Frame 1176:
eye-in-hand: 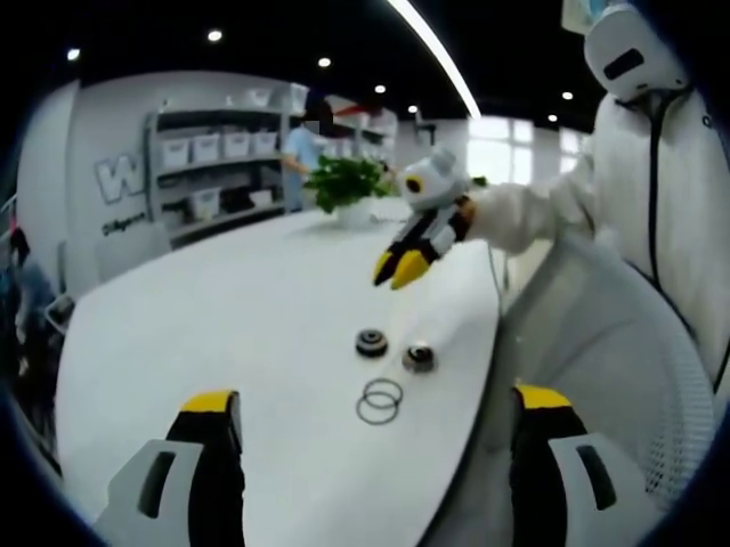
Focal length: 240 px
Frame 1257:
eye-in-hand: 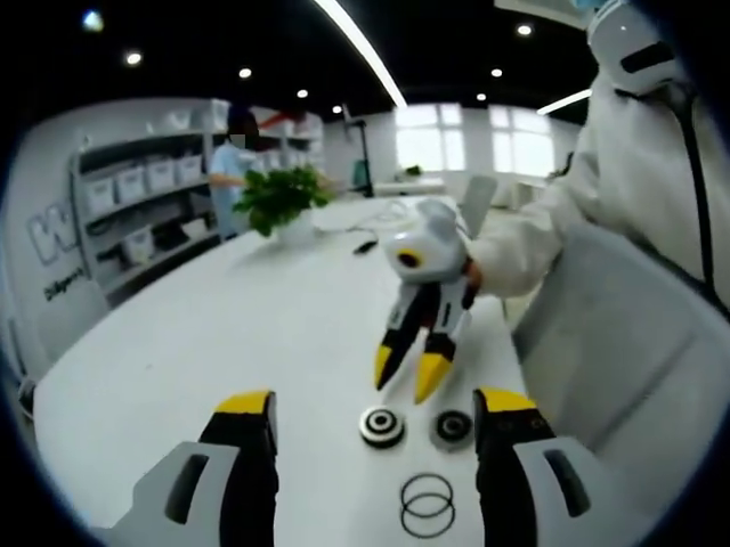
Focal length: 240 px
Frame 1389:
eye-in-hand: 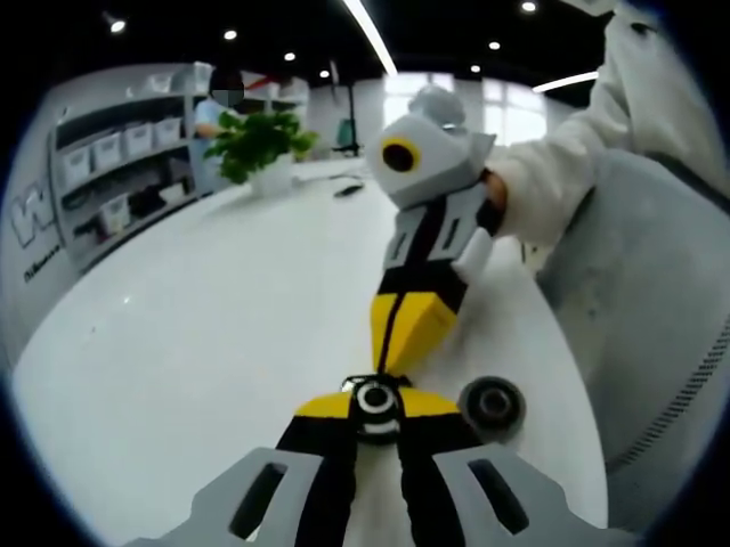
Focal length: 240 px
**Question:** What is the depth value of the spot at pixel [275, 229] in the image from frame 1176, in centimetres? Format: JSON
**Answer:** {"answer_cm": 102.8}

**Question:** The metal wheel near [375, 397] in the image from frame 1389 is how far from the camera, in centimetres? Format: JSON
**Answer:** {"answer_cm": 11.6}

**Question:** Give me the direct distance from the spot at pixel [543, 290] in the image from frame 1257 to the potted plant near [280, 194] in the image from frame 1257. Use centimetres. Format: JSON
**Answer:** {"answer_cm": 73.5}

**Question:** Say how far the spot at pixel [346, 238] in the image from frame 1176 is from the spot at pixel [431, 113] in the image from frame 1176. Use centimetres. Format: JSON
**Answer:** {"answer_cm": 509.9}

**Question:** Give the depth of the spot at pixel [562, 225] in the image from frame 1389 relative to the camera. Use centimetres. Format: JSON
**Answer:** {"answer_cm": 19.0}

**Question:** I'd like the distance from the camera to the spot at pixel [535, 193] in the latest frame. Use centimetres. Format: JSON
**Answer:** {"answer_cm": 17.2}

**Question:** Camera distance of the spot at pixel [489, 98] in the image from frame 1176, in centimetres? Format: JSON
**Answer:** {"answer_cm": 311.1}

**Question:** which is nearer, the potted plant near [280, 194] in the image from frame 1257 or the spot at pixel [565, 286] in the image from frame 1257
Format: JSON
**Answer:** {"answer": "spot at pixel [565, 286] in the image from frame 1257"}

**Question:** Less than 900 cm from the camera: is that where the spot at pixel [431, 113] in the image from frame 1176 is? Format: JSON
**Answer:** {"answer": true}

